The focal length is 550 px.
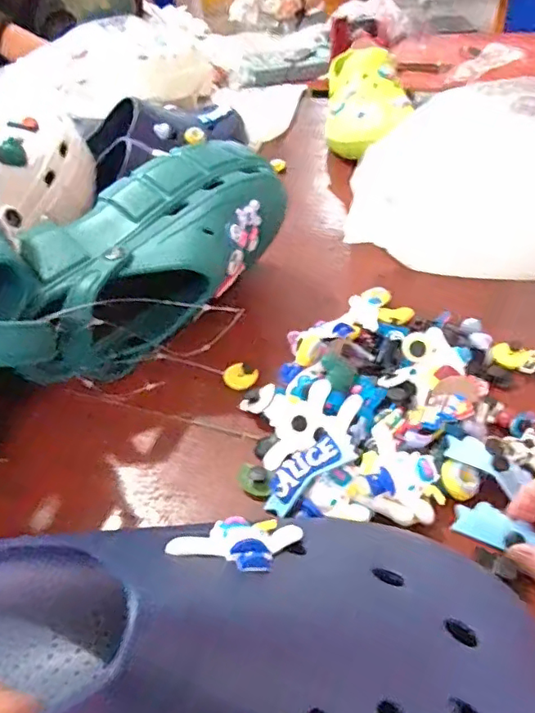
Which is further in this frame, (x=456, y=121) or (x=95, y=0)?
(x=95, y=0)

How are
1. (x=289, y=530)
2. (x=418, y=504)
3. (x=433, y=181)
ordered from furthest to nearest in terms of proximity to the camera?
(x=433, y=181) > (x=418, y=504) > (x=289, y=530)

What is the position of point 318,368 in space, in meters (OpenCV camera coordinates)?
(0.036, 0.008, 0.392)

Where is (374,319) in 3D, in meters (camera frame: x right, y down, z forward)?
(0.084, -0.029, 0.437)

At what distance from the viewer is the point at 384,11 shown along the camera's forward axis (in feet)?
6.962

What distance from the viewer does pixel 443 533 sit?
307 mm

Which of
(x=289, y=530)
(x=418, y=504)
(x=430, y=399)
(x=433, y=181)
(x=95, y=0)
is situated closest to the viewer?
(x=289, y=530)

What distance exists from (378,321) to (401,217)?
116 mm

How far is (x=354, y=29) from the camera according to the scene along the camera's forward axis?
1886mm

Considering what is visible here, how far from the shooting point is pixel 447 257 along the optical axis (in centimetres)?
49.0

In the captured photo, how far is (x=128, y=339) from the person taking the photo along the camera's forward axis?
435 millimetres

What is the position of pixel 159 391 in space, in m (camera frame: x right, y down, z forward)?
(-0.081, 0.026, 0.412)

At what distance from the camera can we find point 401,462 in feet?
1.032

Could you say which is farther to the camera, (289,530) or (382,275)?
(382,275)

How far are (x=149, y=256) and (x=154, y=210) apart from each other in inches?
1.80

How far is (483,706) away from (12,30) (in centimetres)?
111.8

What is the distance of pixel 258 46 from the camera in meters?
2.169

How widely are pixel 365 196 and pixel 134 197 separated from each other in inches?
7.95

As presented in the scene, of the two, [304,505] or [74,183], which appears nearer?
[304,505]

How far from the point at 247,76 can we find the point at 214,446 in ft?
6.457

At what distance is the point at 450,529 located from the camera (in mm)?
307

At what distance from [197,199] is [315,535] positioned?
269 mm

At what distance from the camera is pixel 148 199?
411 millimetres
